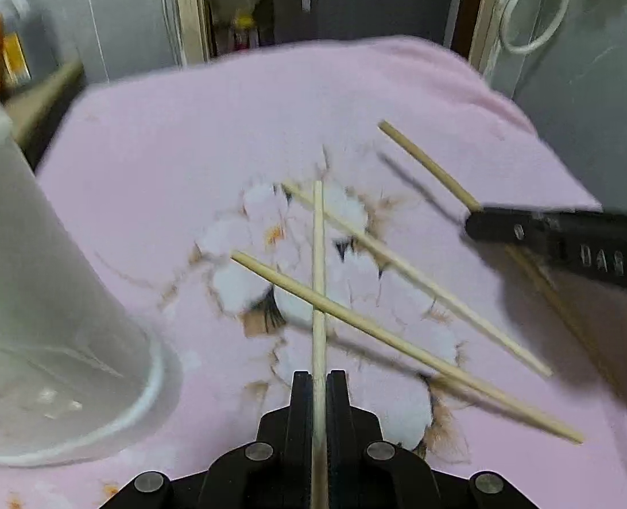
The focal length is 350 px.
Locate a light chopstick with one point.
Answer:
(319,261)

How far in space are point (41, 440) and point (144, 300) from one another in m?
0.094

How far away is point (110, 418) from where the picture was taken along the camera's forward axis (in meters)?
0.109

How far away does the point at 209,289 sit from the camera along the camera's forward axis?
6.94 inches

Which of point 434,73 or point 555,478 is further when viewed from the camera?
point 434,73

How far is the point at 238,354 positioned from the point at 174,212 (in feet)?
0.356

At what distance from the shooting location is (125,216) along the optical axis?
8.29 inches

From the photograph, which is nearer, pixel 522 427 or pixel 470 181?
pixel 522 427

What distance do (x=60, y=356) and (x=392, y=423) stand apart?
0.126m

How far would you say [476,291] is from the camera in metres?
0.181

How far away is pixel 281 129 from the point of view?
0.269m

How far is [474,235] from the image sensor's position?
0.627 feet

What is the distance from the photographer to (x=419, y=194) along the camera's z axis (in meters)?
0.230

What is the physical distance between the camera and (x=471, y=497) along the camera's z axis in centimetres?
5.5

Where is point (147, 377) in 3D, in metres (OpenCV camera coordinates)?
(-0.067, 0.047, 0.123)

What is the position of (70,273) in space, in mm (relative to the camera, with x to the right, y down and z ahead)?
(-67, 3, 81)

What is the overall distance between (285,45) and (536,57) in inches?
36.91

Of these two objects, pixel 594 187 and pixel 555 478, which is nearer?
pixel 555 478
